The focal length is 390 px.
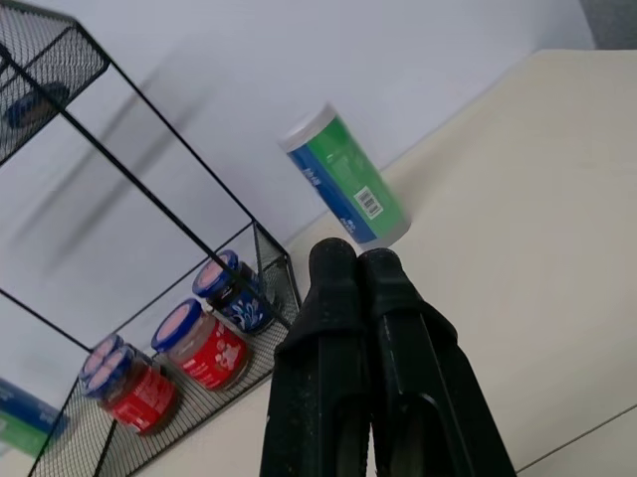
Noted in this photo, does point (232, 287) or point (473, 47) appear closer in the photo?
point (232, 287)

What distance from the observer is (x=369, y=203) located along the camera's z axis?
36.3cm

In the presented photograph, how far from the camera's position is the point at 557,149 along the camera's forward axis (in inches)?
13.25

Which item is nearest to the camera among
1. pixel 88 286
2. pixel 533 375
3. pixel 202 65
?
pixel 533 375

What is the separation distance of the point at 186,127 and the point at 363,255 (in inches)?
16.86

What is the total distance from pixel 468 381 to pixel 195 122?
0.467 metres

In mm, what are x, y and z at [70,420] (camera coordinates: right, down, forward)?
(-329, 248, 520)

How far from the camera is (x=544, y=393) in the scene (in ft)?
0.671

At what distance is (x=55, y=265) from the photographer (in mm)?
516

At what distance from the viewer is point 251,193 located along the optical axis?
0.510m

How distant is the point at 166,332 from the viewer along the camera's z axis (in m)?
0.355

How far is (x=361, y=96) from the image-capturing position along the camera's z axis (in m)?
0.487

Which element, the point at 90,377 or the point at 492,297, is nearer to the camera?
the point at 492,297

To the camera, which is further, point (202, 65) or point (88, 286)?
point (88, 286)

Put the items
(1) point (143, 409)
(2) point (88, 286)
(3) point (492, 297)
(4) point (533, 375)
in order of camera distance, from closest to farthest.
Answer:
(4) point (533, 375), (3) point (492, 297), (1) point (143, 409), (2) point (88, 286)

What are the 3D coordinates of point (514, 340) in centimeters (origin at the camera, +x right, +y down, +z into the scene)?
(12.1, 6.3, 23.5)

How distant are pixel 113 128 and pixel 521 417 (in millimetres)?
483

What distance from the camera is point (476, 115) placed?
47.1 cm

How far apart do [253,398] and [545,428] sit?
23.2 cm

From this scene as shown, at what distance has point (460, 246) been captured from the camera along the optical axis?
0.324m

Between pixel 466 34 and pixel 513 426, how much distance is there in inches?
17.84

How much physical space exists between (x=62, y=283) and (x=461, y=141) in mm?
544

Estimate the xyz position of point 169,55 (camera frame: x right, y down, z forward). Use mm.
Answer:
(-162, -204, 436)
